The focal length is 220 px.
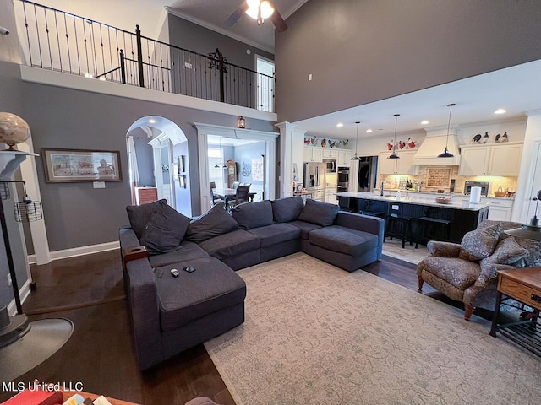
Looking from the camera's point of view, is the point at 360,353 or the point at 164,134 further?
the point at 164,134

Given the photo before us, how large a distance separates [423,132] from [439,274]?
605 cm

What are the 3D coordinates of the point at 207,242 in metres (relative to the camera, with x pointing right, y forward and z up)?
(-0.88, 3.06, -0.56)

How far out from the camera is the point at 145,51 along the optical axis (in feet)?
22.3

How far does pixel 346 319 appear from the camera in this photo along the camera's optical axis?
2141 millimetres

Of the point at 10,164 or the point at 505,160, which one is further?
the point at 505,160

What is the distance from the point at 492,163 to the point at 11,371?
27.5 feet

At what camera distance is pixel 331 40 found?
4.48 metres

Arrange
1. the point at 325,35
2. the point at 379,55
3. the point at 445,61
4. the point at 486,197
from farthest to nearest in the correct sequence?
the point at 486,197
the point at 325,35
the point at 379,55
the point at 445,61

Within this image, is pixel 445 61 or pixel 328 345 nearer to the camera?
pixel 328 345

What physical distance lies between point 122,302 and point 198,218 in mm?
1354

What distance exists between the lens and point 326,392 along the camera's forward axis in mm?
1440

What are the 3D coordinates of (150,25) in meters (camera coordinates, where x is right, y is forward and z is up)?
(-3.26, 5.96, 4.83)

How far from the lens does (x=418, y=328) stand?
203cm

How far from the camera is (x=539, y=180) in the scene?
4469mm

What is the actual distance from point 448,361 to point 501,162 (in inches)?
235

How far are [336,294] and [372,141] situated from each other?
702 centimetres

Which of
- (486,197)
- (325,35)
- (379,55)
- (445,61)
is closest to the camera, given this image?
(445,61)

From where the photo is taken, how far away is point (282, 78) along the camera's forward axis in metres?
5.79

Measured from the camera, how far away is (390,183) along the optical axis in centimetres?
775

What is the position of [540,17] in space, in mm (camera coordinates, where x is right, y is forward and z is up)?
(2892, 2342, 1987)

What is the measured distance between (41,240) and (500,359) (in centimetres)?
560

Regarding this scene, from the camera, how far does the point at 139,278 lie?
5.16 ft
